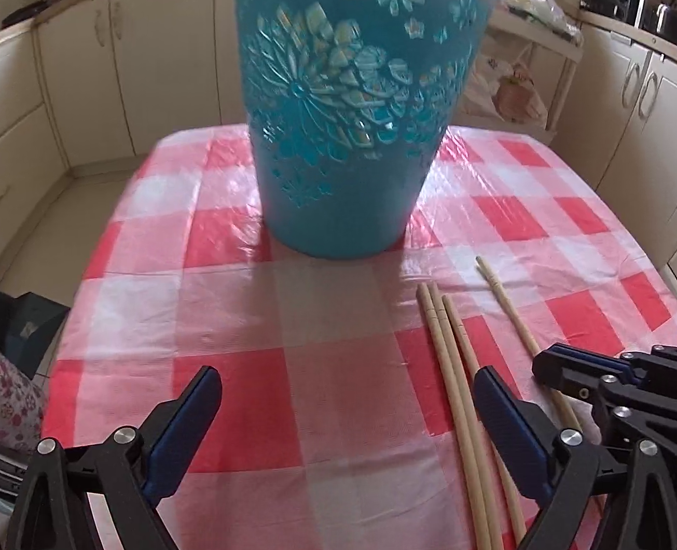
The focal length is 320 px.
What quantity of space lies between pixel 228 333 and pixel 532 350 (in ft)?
0.537

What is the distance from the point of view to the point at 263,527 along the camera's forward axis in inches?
3.58

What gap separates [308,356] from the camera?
0.145 metres

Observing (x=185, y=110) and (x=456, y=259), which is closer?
(x=456, y=259)

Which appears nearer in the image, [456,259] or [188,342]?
[188,342]

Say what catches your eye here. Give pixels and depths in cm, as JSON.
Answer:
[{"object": "teal perforated basket", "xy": [353, 114], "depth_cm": 11.5}, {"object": "single chopstick", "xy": [508, 306], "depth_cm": 17.2}, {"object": "red-and-white checked table", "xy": [295, 358], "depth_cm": 14.4}]

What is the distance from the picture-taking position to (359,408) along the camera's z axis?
13.0 centimetres

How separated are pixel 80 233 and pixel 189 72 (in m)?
0.627

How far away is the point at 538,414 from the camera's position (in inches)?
2.94

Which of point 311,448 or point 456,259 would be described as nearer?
point 311,448

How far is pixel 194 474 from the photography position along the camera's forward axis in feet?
0.333

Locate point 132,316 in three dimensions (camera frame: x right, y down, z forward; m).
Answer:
(-0.112, 0.022, 0.147)

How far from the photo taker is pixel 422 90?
0.109m

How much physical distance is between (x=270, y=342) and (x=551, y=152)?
43.2 centimetres

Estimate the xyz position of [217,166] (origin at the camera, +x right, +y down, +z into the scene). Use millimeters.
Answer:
(-103, -93, 248)

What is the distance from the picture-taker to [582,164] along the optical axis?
28.72 inches

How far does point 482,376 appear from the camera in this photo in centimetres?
10.3

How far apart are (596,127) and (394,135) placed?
979 millimetres
